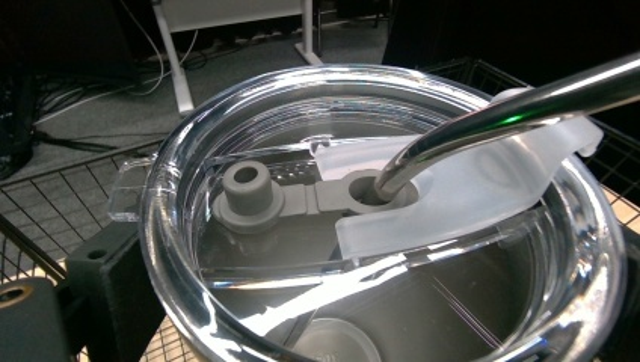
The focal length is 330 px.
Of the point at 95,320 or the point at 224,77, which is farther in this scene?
the point at 224,77

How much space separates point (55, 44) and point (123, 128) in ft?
1.61

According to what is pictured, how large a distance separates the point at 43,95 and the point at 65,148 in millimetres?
529

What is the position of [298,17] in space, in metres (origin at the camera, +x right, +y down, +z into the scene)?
(-0.141, -1.050, 2.089)

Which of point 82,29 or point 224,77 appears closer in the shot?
point 82,29

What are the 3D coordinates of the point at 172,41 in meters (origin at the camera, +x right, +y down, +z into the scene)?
(-0.740, -0.703, 1.635)

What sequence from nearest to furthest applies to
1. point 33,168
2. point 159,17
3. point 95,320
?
1. point 95,320
2. point 33,168
3. point 159,17

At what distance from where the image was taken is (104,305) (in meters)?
0.07

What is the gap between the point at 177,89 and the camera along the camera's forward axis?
1644 millimetres

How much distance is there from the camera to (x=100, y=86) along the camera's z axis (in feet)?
5.66

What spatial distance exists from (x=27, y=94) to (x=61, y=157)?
439 millimetres

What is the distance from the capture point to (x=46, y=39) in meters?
1.46

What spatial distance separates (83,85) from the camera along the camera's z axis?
1729mm

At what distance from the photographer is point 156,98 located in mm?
1653

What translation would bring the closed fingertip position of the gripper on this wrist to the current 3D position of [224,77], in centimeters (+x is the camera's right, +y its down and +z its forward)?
(-53.2, -57.1, 166.4)

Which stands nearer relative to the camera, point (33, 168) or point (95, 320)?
point (95, 320)

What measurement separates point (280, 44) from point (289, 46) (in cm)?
6.1

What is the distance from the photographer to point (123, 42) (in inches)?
54.41

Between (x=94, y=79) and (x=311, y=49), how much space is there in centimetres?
114.9

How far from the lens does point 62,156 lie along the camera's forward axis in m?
1.34

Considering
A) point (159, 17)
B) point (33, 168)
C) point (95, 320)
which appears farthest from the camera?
point (159, 17)

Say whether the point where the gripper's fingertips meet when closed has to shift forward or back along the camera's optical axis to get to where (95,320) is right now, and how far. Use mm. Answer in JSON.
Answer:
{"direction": "back", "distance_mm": 48}

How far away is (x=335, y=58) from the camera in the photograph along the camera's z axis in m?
1.92

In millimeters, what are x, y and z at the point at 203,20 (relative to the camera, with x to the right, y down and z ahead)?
(-595, -819, 1656)

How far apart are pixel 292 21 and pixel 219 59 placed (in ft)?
1.79

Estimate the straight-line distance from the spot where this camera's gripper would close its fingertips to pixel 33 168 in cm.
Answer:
164.1
